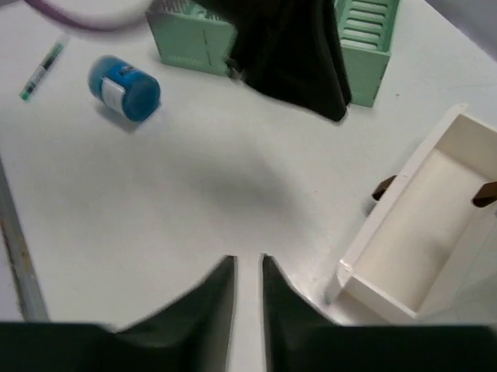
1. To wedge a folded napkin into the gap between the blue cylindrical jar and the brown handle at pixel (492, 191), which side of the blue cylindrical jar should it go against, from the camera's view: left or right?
right
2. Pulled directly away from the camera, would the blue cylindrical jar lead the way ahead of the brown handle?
yes
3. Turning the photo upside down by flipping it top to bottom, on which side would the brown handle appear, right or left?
right
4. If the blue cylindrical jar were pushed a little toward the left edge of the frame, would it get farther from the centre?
yes
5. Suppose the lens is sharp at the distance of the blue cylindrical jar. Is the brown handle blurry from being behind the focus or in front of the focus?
in front of the focus
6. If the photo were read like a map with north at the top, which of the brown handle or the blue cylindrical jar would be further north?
the blue cylindrical jar
